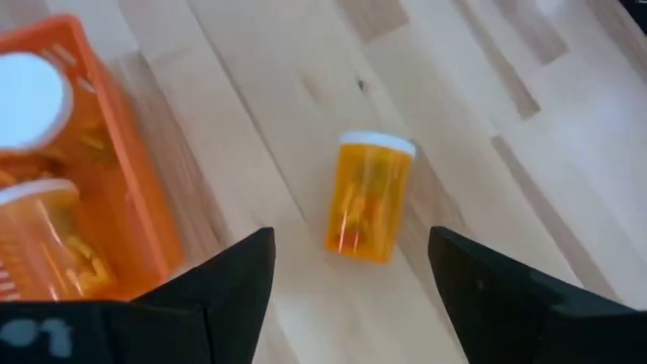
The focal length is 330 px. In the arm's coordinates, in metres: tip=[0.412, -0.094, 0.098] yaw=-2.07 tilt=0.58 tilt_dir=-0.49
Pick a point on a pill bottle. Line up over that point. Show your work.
Pill bottle: at (376, 153)
Going straight down, the gripper lands at: (344, 250)
Error right in the image: about 0.017 m
Error up in the image: about 0.050 m
Image right, in the arm's axes = (cos(yaw), sin(yaw)) = (cos(-2.07), sin(-2.07)) = (-0.479, -0.878)
Image up, in the arm's axes = (-sin(yaw), cos(yaw)) = (0.878, -0.479)
Move = error right * image right + error up * image up = 0.017 * (-0.479, -0.878) + 0.050 * (0.878, -0.479) = (0.036, -0.039) m
Goal = tip + move = (0.412, -0.094) + (0.036, -0.039) = (0.448, -0.133) m
Distance to move = sqrt(0.036^2 + (-0.039)^2) = 0.053 m
Lined up before moving (within 0.02 m)? 0.053 >= 0.02, so no
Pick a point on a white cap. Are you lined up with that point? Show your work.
White cap: at (36, 96)
Going straight down, the gripper lands at: (344, 250)
Error right in the image: about -0.142 m
Error up in the image: about 0.068 m
Image right, in the arm's axes = (cos(yaw), sin(yaw)) = (cos(-2.07), sin(-2.07)) = (-0.479, -0.878)
Image up, in the arm's axes = (-sin(yaw), cos(yaw)) = (0.878, -0.479)
Move = error right * image right + error up * image up = -0.142 * (-0.479, -0.878) + 0.068 * (0.878, -0.479) = (0.128, 0.092) m
Goal = tip + move = (0.412, -0.094) + (0.128, 0.092) = (0.540, -0.002) m
Distance to move = sqrt(0.128^2 + 0.092^2) = 0.158 m
Lined up (within 0.02 m)? 0.158 >= 0.02, so no
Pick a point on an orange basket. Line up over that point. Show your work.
Orange basket: at (122, 212)
Going straight down, the gripper lands at: (344, 250)
Error right in the image: about -0.141 m
Error up in the image: about 0.025 m
Image right, in the arm's axes = (cos(yaw), sin(yaw)) = (cos(-2.07), sin(-2.07)) = (-0.479, -0.878)
Image up, in the arm's axes = (-sin(yaw), cos(yaw)) = (0.878, -0.479)
Move = error right * image right + error up * image up = -0.141 * (-0.479, -0.878) + 0.025 * (0.878, -0.479) = (0.089, 0.112) m
Goal = tip + move = (0.412, -0.094) + (0.089, 0.112) = (0.501, 0.018) m
Distance to move = sqrt(0.089^2 + 0.112^2) = 0.143 m
Lined up before moving (within 0.02 m)? 0.143 >= 0.02, so no
